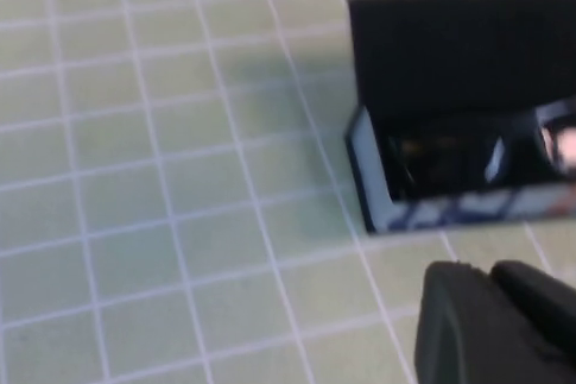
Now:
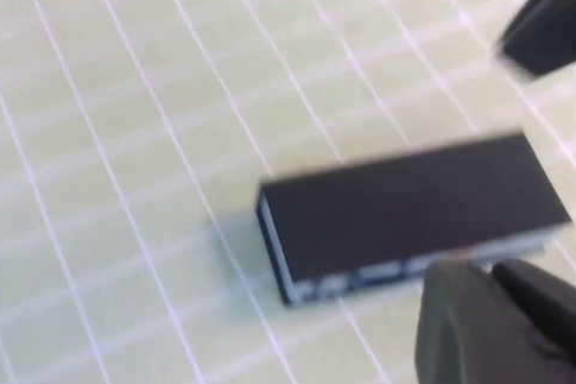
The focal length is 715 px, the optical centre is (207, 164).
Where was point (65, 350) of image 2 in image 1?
[144, 217]
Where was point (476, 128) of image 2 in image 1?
out of view
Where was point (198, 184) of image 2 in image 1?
[300, 87]
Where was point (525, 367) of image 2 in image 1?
on the gripper
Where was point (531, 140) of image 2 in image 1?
out of view
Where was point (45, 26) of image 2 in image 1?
out of view
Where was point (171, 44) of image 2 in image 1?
out of view
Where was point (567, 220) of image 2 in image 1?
out of view
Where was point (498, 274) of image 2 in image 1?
on the gripper
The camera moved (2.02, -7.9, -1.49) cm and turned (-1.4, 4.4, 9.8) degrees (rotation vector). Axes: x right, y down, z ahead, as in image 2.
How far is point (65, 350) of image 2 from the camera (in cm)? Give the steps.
Same point in image 1: (144, 217)
Lens distortion: small
Corrected for the turn = (144, 217) rotated by (1.4, -4.4, -9.8) degrees = (97, 215)
Shift in y = 215 - 350 = -135 px
Pixels from centre = 215 - 164 = 51 px
Depth = (focal length · move down - pixels from centre · move ahead) / shift = (715 · (-7.9) - 51 · (-1.49)) / (-135) = (-5648.5 - (-75.99)) / (-135) = -5572.51 / (-135) = 41.3 cm
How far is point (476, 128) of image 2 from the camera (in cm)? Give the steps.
Same point in image 1: out of view, so can't triangulate
Estimated depth ≈ 49.2 cm
